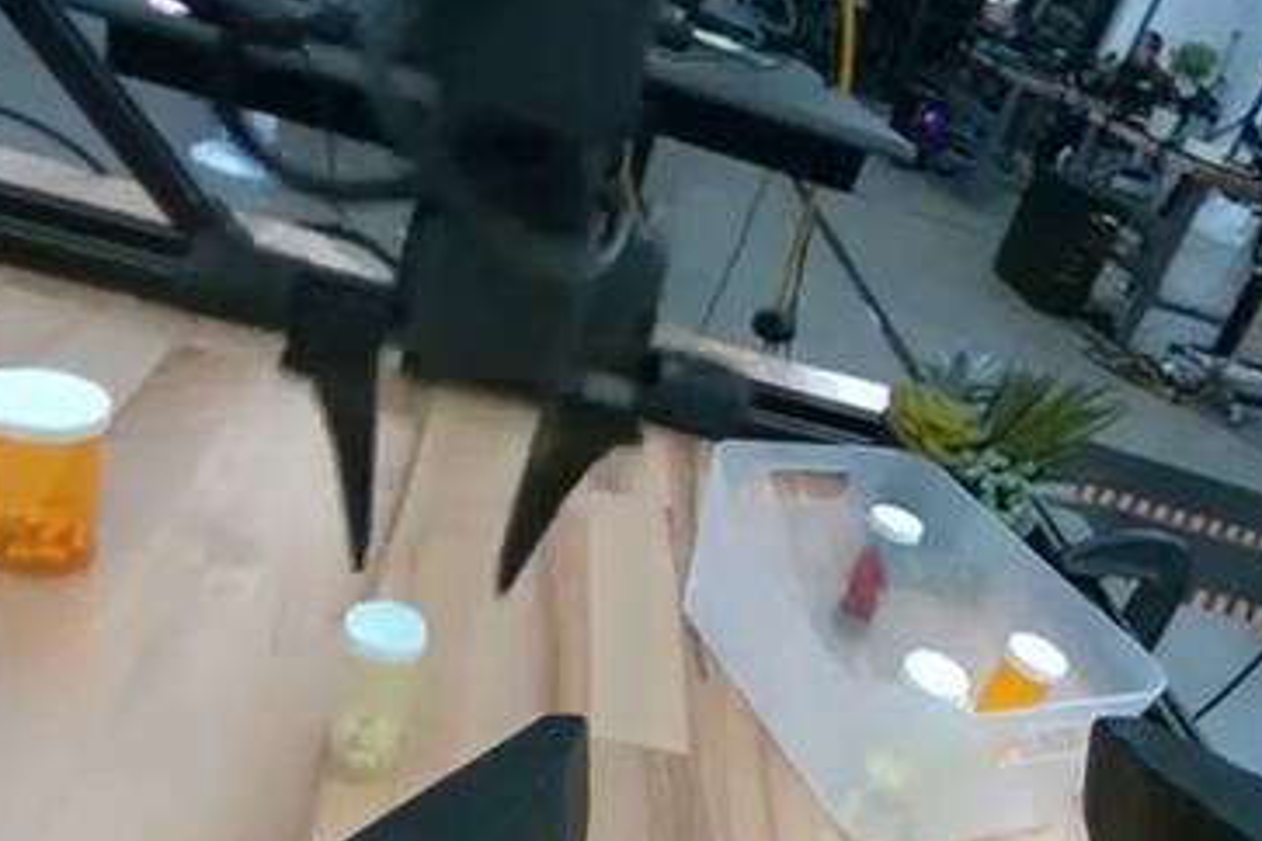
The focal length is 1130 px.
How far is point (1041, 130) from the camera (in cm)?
478.5
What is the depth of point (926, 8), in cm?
454.5
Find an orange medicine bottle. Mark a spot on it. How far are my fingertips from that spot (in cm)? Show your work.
Where the fingertips would meet: at (859, 756), depth ≈ 10.9 cm
Orange medicine bottle: at (39, 408), depth ≈ 39.3 cm
Ahead = object depth - fingertip depth = 39.3 - 10.9 = 28.4 cm
Right of the fingertips ≈ -26.1 cm
Down from the fingertips ≈ -7.4 cm
Distance = sqrt(ahead^2 + right^2 + down^2) = sqrt(28.4^2 + (-26.1)^2 + (-7.4)^2) = 39.3 cm
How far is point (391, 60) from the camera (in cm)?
27.5
